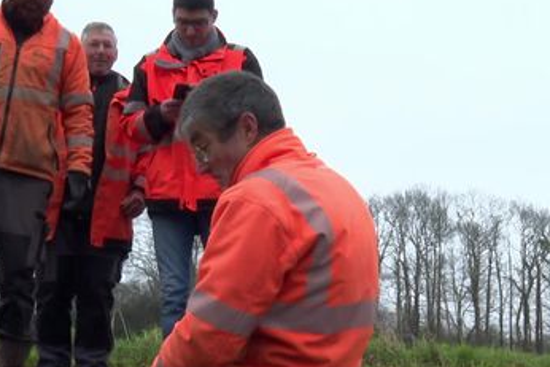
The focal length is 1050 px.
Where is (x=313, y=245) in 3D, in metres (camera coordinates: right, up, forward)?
(0.12, -0.19, 3.17)

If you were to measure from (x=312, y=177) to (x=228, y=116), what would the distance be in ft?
1.21

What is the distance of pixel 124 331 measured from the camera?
918 centimetres

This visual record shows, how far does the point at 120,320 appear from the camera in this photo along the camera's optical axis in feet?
34.2

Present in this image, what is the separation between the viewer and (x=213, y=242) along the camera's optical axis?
10.4ft

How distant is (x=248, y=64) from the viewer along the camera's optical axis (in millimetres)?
5806

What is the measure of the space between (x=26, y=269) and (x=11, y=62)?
1.06m

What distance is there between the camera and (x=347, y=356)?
3.35 metres

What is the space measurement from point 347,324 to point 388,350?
236 inches

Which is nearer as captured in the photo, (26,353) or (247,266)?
(247,266)

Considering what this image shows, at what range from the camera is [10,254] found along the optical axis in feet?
17.4

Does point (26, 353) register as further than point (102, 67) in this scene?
No

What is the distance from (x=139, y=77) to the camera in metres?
5.86

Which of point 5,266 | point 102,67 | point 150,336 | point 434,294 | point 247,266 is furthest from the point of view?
point 434,294

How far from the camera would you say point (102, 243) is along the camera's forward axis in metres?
5.84

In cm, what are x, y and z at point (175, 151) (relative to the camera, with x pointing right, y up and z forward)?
(-53, 17, 558)

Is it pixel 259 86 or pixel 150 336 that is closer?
pixel 259 86

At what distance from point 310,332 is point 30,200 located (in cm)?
258

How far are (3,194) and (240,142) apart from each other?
7.45ft

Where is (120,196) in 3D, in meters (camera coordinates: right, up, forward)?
(-0.87, -0.07, 5.90)

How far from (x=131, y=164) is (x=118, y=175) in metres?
0.10

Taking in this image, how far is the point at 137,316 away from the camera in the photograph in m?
19.8

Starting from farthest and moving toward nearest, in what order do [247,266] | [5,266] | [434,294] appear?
1. [434,294]
2. [5,266]
3. [247,266]
